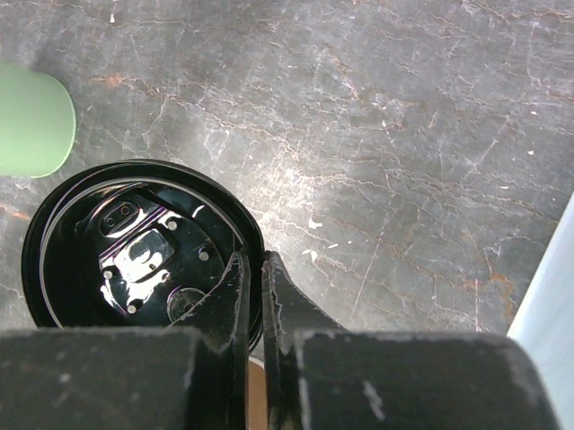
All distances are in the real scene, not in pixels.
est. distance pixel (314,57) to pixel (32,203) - 32.2 centimeters.
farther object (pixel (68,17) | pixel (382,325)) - Pixel (68,17).
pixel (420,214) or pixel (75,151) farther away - Pixel (75,151).
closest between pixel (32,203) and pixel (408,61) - Pixel (408,61).
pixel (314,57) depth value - 30.3 centimeters.
